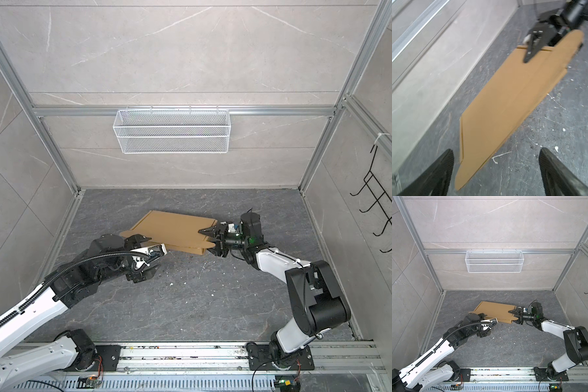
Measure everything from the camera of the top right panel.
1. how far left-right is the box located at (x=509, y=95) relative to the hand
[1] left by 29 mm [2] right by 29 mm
2
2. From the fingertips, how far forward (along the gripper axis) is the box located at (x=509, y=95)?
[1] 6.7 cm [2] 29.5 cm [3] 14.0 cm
3
